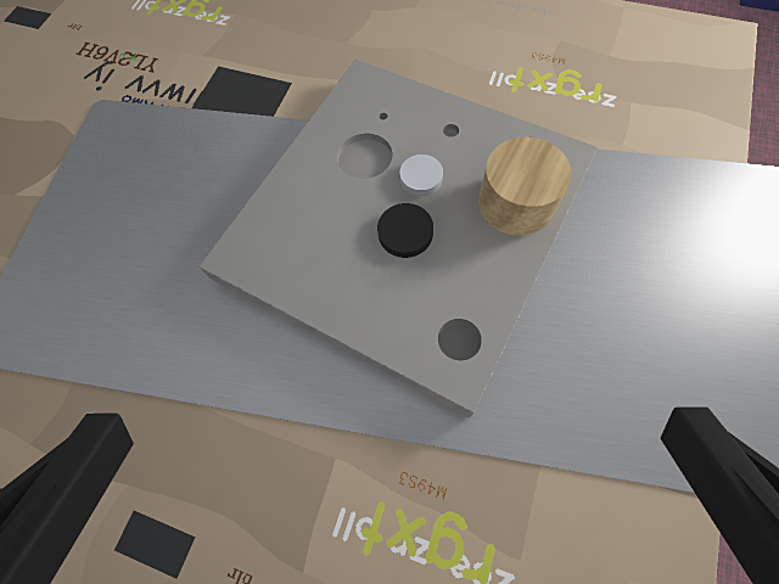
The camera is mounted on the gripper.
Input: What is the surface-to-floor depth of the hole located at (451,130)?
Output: 0.5 cm
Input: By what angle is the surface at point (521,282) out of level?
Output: 0°
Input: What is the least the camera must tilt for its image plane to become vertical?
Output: 68°
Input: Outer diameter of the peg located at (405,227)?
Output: 3.7 cm
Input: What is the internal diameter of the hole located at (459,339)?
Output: 2.6 cm
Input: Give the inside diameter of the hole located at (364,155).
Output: 4.0 cm
